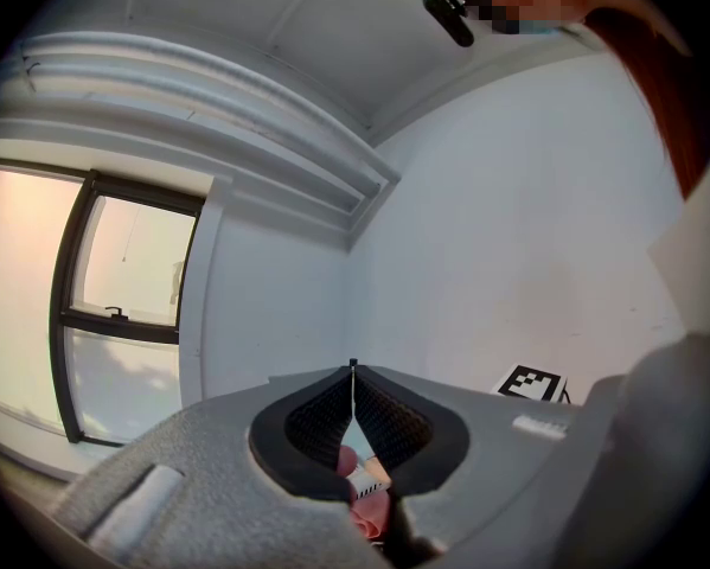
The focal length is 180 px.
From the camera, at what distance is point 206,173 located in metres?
0.74

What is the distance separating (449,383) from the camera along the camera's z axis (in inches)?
28.84

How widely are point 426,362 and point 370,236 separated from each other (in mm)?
912

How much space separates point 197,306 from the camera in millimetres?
721

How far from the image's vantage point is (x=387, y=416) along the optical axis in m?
0.07

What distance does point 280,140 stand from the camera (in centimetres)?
79.1

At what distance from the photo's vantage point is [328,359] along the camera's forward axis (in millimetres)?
1218

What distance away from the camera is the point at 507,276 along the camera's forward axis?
0.62 m

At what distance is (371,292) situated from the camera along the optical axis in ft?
3.92

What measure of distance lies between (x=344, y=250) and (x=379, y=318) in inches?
24.89

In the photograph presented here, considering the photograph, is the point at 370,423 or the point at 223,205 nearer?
the point at 370,423

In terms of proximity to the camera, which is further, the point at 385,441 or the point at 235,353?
the point at 235,353

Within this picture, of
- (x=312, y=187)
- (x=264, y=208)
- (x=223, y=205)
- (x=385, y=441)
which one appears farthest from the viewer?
(x=312, y=187)

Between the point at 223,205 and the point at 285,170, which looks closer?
the point at 223,205

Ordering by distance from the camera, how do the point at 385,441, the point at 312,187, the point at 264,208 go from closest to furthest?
the point at 385,441 → the point at 264,208 → the point at 312,187

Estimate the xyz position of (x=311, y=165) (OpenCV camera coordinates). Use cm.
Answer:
(-30.5, -81.8, 107.4)

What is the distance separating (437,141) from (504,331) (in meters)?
1.21

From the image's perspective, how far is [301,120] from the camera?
0.67 meters

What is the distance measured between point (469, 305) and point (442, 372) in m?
0.35

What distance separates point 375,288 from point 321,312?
1.327 feet

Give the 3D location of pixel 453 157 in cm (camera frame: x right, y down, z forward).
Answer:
(59.0, -76.6, 85.0)

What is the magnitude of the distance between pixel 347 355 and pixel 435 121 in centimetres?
186.0

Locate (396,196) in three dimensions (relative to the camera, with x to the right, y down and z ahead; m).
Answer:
(0.288, -0.616, 1.147)
